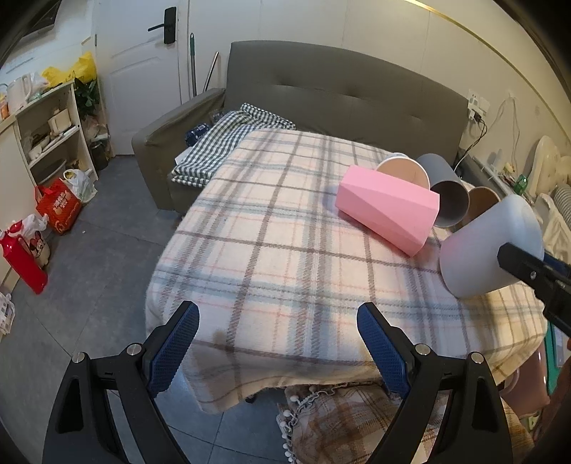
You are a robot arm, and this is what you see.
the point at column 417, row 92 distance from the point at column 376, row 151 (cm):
68.6
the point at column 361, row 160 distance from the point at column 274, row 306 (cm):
28.9
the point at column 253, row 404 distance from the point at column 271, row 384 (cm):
41.6
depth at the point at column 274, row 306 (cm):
15.0
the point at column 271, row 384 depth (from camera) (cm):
20.6
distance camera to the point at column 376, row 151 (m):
0.366
